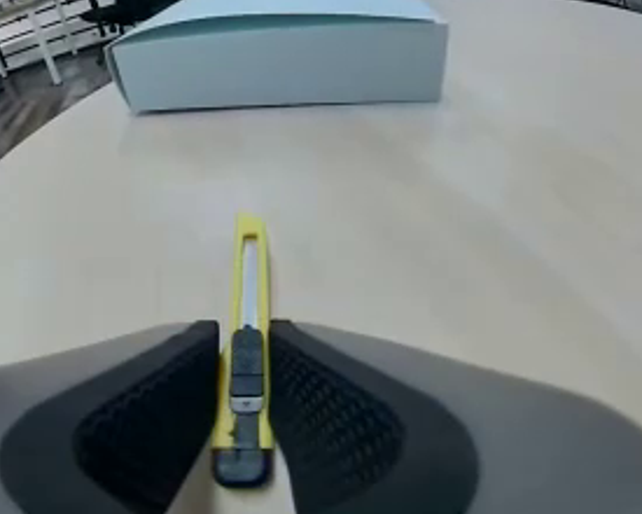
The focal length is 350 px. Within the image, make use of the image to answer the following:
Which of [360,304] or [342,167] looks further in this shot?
[342,167]

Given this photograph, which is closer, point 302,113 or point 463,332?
point 463,332

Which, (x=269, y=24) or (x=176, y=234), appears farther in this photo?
(x=269, y=24)

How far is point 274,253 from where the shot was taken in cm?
15.2

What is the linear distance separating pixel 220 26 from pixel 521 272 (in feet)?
0.71

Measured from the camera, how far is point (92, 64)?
8.042 feet

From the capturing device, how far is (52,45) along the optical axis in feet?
8.74

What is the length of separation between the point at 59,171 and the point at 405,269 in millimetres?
224

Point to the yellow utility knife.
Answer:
[243,274]

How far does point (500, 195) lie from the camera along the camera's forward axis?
170 mm

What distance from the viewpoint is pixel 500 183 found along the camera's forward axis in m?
0.17

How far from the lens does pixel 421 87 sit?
221mm

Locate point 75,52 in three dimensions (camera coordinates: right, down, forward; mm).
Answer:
(-2559, -2035, 2665)

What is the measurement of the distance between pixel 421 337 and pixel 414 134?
0.423 ft

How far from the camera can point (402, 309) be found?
135 millimetres

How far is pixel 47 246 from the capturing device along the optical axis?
15.3cm

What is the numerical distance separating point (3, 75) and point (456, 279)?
443.7cm

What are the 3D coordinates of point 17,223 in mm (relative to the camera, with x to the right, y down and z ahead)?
(-177, -9, 163)
